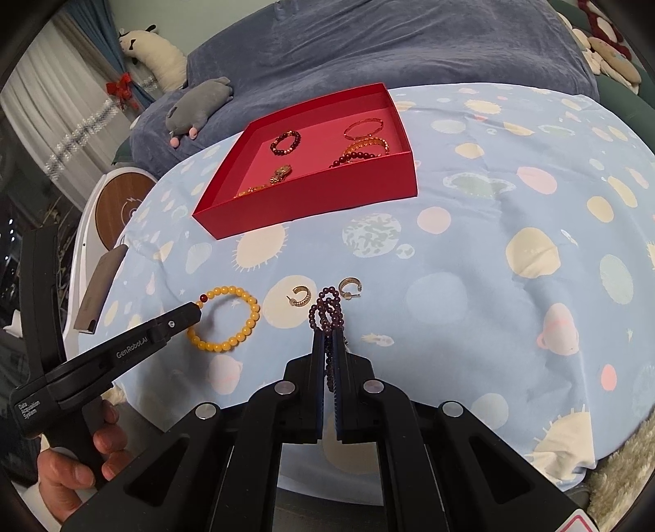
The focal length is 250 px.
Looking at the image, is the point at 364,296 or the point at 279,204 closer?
the point at 364,296

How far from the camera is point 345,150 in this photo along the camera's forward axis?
291mm

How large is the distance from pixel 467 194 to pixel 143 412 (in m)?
0.399

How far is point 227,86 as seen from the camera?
3.443ft

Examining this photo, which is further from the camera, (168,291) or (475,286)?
(168,291)

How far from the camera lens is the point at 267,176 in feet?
1.093

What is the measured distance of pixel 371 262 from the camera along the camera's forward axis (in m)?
0.198

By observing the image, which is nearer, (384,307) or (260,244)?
(384,307)

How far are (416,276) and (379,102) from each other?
1.056 feet

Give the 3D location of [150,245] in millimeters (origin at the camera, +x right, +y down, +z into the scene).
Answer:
(-318, -53, 370)

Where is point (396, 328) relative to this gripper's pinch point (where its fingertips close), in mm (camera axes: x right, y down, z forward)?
(44, -1, 34)

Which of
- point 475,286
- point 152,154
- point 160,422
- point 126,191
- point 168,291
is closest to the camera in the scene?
point 475,286

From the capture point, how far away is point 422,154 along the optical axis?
25.2 cm

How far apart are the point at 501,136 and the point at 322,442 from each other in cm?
36.8

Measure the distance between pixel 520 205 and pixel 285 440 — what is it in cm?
23.4

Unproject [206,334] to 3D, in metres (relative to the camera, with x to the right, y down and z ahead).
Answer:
(-0.118, 0.056, 0.218)

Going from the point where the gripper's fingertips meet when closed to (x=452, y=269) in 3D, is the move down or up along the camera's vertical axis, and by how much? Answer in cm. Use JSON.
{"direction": "up", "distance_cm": 4.1}

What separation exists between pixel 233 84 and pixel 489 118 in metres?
1.448

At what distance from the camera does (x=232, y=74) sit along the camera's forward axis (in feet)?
3.465

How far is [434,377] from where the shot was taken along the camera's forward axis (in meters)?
0.137

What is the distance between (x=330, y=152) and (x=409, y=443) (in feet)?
1.089

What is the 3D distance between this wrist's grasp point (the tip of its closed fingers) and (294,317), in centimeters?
7.3

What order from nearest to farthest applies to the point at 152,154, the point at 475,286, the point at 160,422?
1. the point at 475,286
2. the point at 160,422
3. the point at 152,154

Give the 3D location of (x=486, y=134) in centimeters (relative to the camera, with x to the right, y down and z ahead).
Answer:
(19.9, -17.7, 23.7)

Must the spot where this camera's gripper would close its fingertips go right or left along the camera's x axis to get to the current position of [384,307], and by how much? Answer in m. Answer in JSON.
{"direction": "right", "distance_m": 0.038}

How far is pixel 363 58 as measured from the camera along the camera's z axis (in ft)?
2.450

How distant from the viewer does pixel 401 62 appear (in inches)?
25.07
